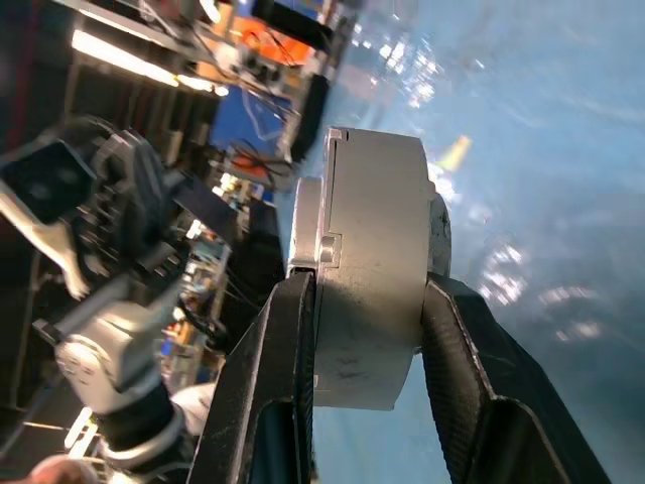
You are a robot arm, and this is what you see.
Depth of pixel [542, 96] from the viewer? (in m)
0.200 meters
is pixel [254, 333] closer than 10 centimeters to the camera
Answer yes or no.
yes
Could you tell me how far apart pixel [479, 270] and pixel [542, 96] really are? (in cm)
9.4 centimeters
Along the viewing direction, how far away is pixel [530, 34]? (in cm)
22.5 centimeters
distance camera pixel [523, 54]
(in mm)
227 millimeters
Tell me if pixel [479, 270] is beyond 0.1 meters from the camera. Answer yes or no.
yes
